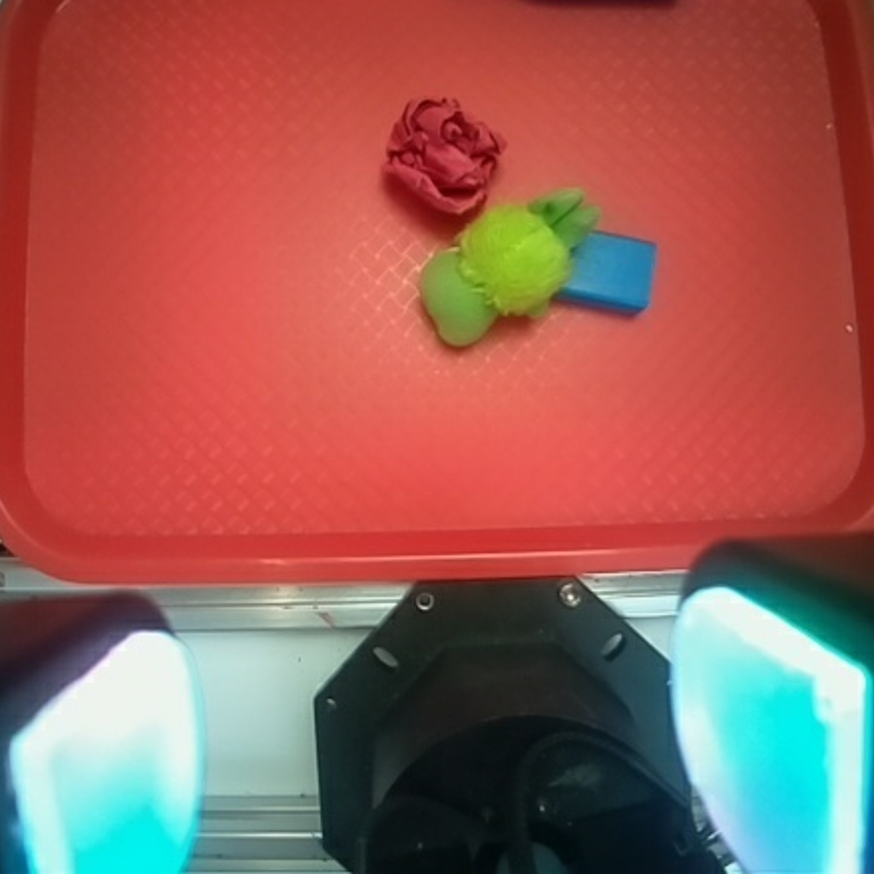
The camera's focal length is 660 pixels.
Question: Starting your eye at the red lumpy plush toy at (442,154) in the image and moving it to the flat blue rectangular block at (610,273), does your gaze move right or left?
Answer: right

Question: To drag the red plastic tray at (237,456) toward the middle of the image, which side of it do you hold, left or right?
Answer: right

Question: If this image had been mistakenly mirrored left-to-right, on which side of the red lumpy plush toy at (442,154) would the flat blue rectangular block at (610,273) appear, right or left?
Answer: left

Question: To centre the red plastic tray at (237,456) in the photo, should the camera be panned right or left?
Answer: left

